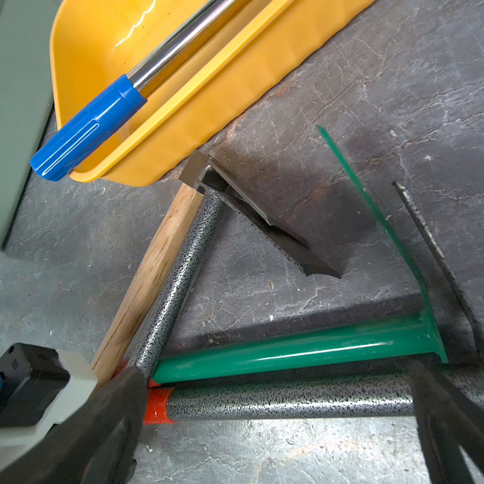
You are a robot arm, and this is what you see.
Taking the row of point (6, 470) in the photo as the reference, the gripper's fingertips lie above it.
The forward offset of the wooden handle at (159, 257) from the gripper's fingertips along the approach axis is 0.143 metres.
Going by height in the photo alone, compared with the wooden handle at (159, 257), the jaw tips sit lower.
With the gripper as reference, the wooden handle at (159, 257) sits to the left.
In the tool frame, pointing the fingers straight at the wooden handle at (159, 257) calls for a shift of 0.104 metres to the left and 0.037 metres down.
